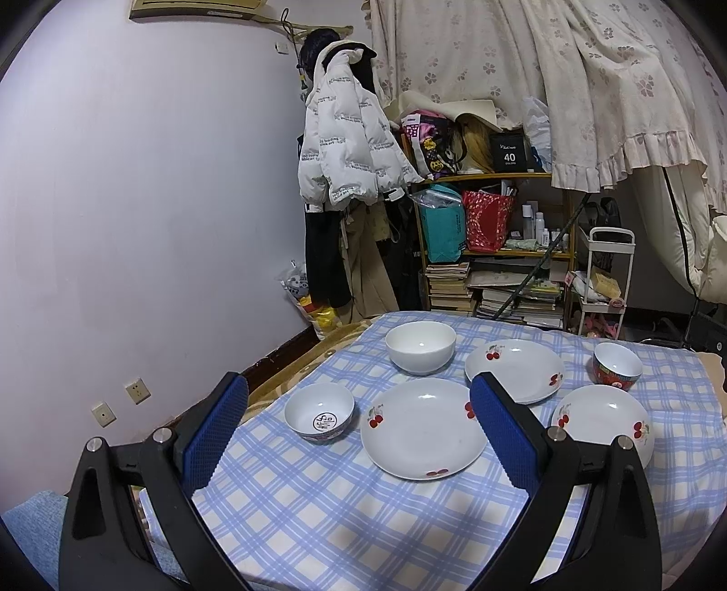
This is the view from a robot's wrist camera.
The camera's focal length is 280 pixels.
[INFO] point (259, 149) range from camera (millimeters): 1172
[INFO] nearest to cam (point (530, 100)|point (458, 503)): point (458, 503)
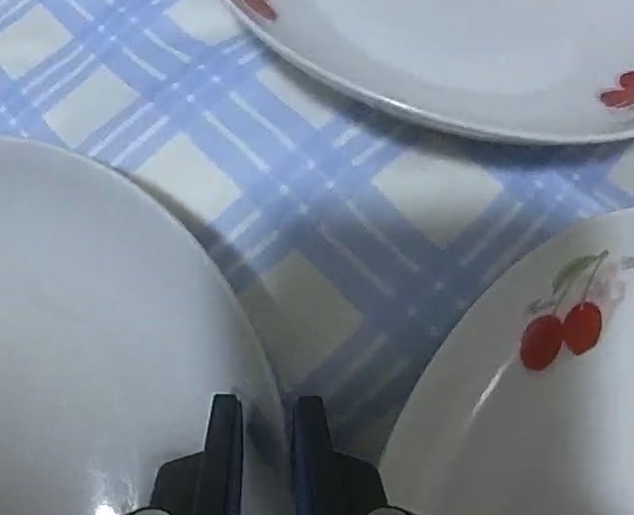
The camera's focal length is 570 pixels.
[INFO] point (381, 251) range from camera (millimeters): 155
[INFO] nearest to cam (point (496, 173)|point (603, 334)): point (603, 334)
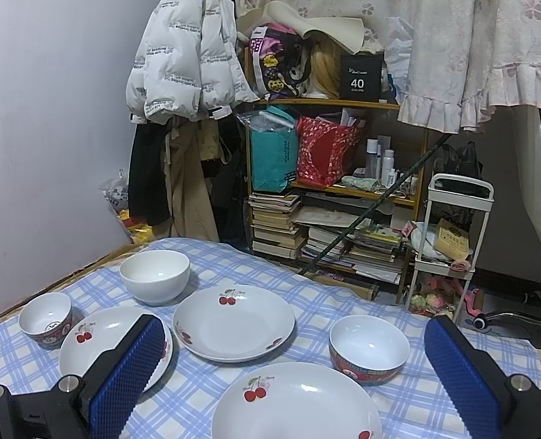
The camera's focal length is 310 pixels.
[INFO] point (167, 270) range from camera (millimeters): 576
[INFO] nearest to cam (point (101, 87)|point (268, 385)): point (268, 385)
